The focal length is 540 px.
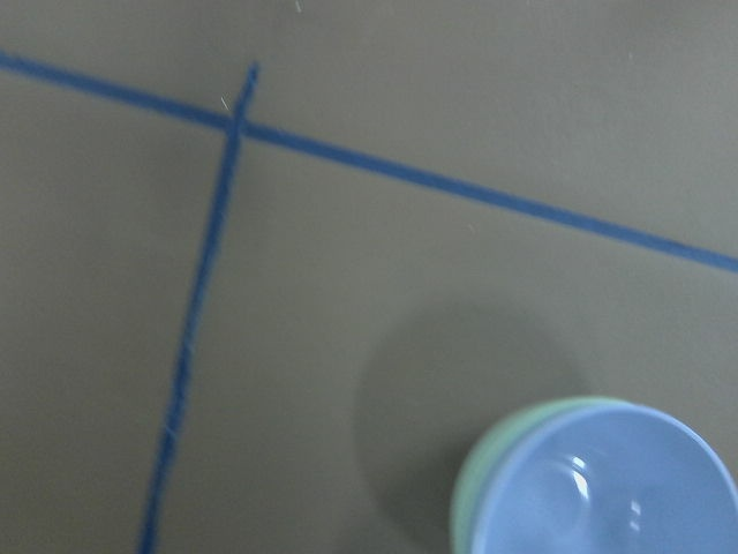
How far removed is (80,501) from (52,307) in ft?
0.37

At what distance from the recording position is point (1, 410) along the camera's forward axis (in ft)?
0.98

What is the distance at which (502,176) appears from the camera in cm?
34.8

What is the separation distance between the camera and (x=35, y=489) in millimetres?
300

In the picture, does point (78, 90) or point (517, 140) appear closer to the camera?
point (78, 90)

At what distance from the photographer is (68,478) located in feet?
0.99

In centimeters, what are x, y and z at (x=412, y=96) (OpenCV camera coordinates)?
(2.8, -11.7, 34.2)

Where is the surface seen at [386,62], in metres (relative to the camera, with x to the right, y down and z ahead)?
(0.011, -0.137, 0.340)

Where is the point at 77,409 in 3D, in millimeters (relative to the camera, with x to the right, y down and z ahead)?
(-166, 74, 305)

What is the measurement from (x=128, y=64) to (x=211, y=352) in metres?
0.18

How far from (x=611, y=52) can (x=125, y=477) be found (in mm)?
410

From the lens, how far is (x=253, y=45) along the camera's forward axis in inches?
12.91

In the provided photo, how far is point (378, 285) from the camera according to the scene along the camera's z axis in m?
0.33

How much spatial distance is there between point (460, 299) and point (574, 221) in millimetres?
94

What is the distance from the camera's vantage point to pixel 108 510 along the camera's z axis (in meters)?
0.30

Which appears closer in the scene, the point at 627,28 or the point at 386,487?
the point at 386,487

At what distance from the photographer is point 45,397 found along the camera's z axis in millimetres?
303

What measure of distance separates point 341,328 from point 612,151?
0.22 m

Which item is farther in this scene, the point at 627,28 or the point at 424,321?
the point at 627,28

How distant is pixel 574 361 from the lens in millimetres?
350

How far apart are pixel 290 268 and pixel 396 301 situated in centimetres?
6.9
